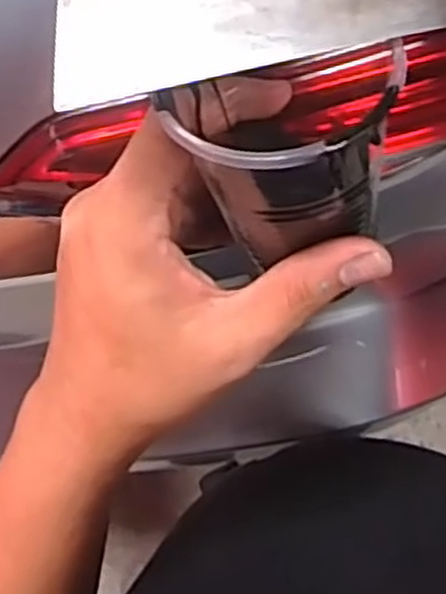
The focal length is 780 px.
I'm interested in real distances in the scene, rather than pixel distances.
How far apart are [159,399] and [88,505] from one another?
6.1 centimetres

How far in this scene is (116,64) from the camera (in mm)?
221

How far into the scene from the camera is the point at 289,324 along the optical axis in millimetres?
269

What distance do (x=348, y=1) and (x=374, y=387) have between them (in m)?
0.625

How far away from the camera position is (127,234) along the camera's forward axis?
0.264 m

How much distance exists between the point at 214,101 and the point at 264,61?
0.155 ft

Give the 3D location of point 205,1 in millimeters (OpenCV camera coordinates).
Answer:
(-5, -86, 221)

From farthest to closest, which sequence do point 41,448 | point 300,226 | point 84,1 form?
point 41,448
point 300,226
point 84,1

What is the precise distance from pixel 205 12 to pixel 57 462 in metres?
0.174

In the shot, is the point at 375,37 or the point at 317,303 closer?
the point at 375,37

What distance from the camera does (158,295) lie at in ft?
0.878

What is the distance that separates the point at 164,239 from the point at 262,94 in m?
0.066

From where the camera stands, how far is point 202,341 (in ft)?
0.893

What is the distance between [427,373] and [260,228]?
52.0cm

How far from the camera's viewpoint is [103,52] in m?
0.220

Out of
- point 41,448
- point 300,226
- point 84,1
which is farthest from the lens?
point 41,448

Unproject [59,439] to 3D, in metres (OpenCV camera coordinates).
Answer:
(-0.060, 0.052, 0.301)

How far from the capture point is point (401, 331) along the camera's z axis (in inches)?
29.45

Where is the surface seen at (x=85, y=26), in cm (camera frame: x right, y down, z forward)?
(-4.0, -7.8, 22.0)

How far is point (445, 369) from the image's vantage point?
0.730m

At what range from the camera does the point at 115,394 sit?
0.280 metres

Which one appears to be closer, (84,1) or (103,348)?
(84,1)

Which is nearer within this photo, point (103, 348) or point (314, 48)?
point (314, 48)
